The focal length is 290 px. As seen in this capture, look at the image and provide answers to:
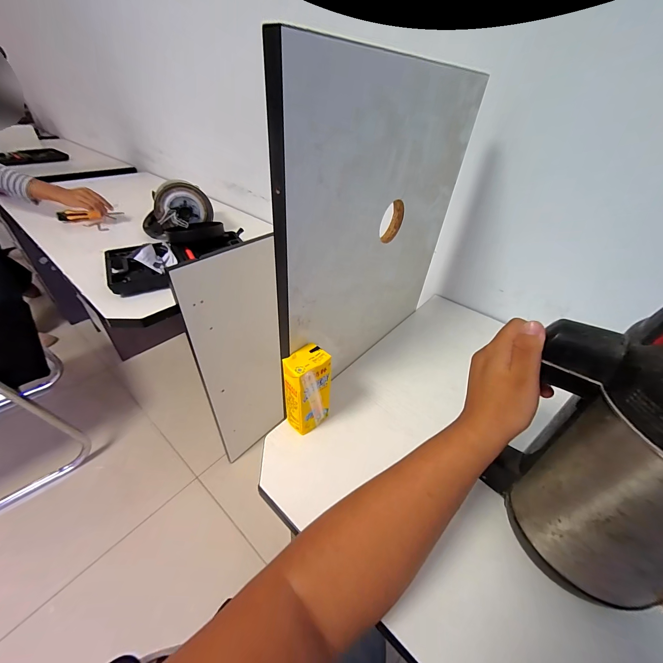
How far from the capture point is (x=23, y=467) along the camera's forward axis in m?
1.110

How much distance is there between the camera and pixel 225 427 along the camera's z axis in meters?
1.041

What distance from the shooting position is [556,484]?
0.268 meters

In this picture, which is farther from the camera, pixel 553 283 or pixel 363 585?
pixel 553 283

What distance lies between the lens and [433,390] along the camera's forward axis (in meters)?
0.494

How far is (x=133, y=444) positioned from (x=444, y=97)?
1.470 meters

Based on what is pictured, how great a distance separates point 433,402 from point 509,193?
0.443 m

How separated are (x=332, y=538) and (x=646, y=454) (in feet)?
0.759

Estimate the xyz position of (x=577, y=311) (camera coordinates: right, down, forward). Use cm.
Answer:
(47.8, -4.0, 57.2)

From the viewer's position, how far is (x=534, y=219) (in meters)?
0.574

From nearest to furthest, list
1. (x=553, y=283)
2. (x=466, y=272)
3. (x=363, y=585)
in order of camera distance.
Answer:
(x=363, y=585) < (x=553, y=283) < (x=466, y=272)

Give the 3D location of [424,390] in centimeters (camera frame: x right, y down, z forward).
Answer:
(15.9, 10.1, 49.9)

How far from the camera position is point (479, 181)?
23.50 inches

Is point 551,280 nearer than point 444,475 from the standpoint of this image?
No

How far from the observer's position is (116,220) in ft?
3.374

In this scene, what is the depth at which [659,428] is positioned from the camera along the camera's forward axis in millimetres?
184

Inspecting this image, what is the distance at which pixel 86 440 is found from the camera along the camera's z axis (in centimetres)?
110.9

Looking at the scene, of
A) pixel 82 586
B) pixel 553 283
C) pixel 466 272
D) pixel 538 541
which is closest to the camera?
pixel 538 541

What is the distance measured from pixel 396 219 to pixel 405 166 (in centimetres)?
7.8

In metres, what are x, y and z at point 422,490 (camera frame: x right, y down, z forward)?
(0.075, 0.131, 0.242)

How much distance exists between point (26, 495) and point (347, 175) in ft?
4.914

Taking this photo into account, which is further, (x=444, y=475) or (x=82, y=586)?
(x=82, y=586)

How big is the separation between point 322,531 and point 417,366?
1.218 feet
